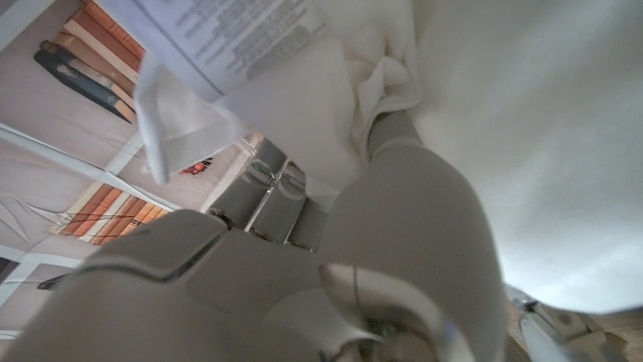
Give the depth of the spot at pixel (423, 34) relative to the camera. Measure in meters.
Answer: about 0.091 meters
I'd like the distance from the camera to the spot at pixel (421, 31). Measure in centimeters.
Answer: about 9.1 centimeters
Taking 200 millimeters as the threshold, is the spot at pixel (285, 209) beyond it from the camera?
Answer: no
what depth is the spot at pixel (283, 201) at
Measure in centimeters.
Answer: about 11.5 centimeters
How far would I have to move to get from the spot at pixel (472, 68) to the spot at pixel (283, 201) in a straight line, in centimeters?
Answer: about 10.1 centimeters
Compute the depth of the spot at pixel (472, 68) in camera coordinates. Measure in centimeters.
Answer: about 9.4 centimeters
